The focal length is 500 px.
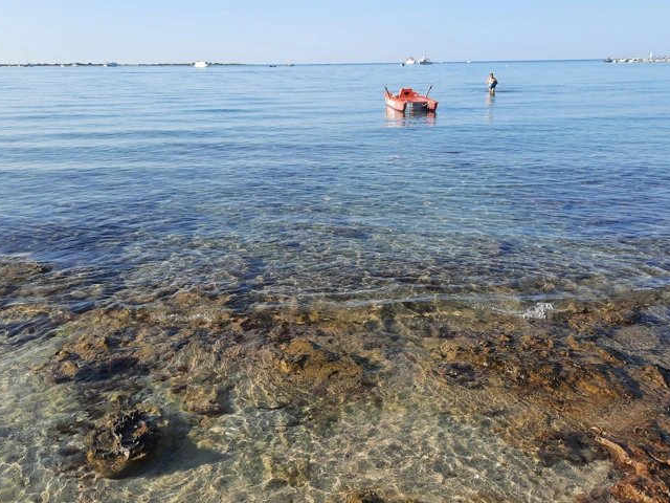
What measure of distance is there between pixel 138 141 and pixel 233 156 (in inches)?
305

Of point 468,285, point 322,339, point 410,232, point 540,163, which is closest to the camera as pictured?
point 322,339

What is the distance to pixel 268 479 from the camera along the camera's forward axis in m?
5.11

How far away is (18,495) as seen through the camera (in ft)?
15.7

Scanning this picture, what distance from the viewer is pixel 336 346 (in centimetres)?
763

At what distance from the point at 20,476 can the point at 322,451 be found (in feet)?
10.4

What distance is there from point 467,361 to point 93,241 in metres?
9.44

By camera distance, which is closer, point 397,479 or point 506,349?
point 397,479

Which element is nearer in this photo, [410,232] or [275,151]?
[410,232]

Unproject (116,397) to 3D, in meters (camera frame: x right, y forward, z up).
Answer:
(-2.82, 6.35, -1.88)

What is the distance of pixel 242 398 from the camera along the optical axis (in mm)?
6396

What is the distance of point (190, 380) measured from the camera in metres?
6.75

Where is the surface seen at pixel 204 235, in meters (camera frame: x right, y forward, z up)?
(-3.33, 12.76, 0.41)

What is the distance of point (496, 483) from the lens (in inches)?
200

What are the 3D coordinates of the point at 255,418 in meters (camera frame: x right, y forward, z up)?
(-0.96, 6.04, -2.03)

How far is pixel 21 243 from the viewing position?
11.9m

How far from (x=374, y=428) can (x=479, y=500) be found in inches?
56.0

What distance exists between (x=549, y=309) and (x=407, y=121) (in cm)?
3139

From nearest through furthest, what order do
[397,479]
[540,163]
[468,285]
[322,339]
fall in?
[397,479] < [322,339] < [468,285] < [540,163]

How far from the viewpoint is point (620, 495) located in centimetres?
493

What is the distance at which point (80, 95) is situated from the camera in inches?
2579

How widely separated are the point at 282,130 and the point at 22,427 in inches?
1151

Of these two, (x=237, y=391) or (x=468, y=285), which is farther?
(x=468, y=285)
